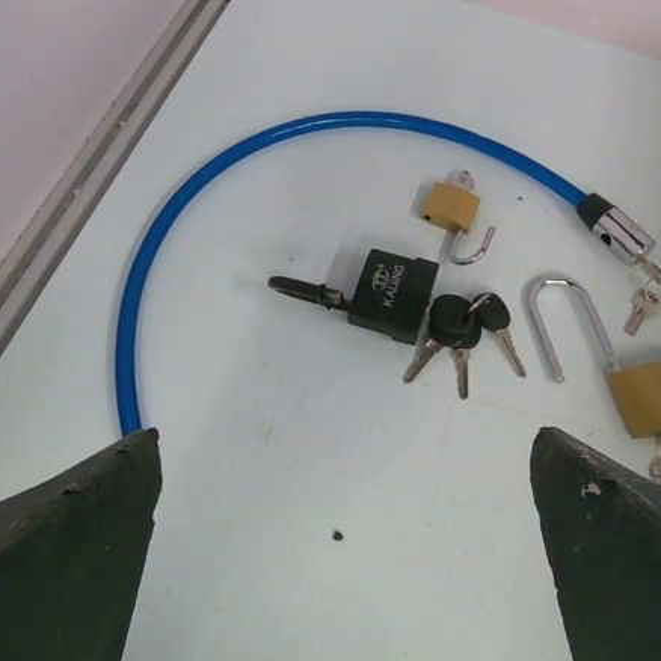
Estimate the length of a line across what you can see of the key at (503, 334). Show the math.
True span ≈ 6.3 cm
Edge pixels: (483, 293), (524, 376)
Span in pixels = √((524 - 483)² + (376 - 293)²) = 93 px
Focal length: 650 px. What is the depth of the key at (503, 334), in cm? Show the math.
Distance = focal length · true span / span in pixels = 650 · 6.3 / 93 = 44.0 cm
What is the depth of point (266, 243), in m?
0.454
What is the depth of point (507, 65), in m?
0.564
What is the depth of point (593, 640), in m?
0.111
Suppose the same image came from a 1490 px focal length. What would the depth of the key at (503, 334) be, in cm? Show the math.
Distance = focal length · true span / span in pixels = 1490 · 6.3 / 93 = 100.9 cm
